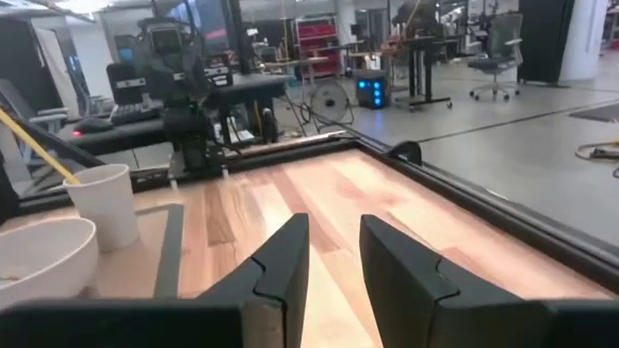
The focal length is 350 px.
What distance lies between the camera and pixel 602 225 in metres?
2.045

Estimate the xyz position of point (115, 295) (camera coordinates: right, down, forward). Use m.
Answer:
(-0.227, 0.142, 0.397)

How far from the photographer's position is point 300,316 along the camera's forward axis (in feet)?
0.271

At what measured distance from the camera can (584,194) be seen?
7.830 ft

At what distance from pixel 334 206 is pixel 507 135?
3.765 metres

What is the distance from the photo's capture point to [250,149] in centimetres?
84.2

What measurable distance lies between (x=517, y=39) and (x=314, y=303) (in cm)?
601.9

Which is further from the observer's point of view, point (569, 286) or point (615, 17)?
point (615, 17)

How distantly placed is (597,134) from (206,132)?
13.409 ft

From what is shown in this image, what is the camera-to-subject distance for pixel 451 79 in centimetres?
639.8

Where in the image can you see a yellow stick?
[19, 135]

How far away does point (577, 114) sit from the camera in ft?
13.586

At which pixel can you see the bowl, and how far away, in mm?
(19, 268), 412 mm

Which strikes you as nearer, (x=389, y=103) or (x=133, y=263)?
(x=133, y=263)

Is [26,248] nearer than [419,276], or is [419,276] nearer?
[419,276]

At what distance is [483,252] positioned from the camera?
405 millimetres

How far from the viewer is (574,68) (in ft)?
16.417

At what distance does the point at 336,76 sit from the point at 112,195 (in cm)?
520.5

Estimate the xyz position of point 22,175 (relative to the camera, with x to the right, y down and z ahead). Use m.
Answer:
(-0.585, 0.002, 0.682)
